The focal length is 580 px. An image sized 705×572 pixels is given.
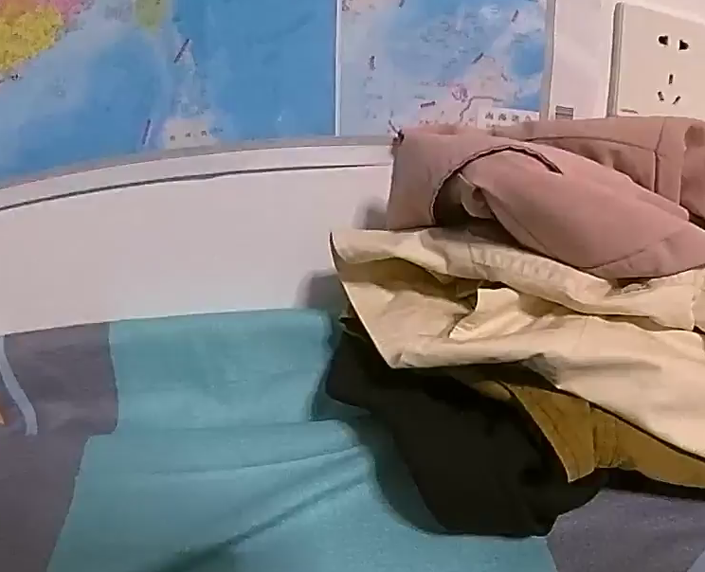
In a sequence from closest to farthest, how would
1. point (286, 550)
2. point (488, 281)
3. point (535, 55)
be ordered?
1. point (286, 550)
2. point (488, 281)
3. point (535, 55)

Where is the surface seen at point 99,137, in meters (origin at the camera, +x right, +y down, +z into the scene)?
(-0.158, -0.104, 0.341)

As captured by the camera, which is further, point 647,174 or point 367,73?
point 367,73

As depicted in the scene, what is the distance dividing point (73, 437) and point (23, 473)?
4.3cm

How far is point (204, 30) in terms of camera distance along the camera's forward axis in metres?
0.324

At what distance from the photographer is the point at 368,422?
328mm

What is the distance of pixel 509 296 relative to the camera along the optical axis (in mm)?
277

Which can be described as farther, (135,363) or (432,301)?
(135,363)

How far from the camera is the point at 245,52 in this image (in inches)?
13.10

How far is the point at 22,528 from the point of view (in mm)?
257

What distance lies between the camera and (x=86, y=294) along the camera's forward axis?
1.235ft

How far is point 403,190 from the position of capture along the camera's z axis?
12.21 inches

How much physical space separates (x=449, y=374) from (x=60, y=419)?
276 millimetres

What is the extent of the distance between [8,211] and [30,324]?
0.279ft

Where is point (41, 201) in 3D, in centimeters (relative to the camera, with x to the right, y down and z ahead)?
(-20.6, -7.0, 35.1)

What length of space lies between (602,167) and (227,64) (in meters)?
0.219

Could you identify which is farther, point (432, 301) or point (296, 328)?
point (296, 328)

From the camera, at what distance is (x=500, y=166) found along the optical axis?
250 millimetres

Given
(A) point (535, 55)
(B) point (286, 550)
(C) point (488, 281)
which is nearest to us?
(B) point (286, 550)

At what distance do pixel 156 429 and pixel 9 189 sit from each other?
0.196 meters

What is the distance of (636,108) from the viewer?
0.352 metres

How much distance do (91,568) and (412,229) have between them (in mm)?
242

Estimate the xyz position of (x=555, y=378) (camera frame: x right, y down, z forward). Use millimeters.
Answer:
(93, 40, 253)
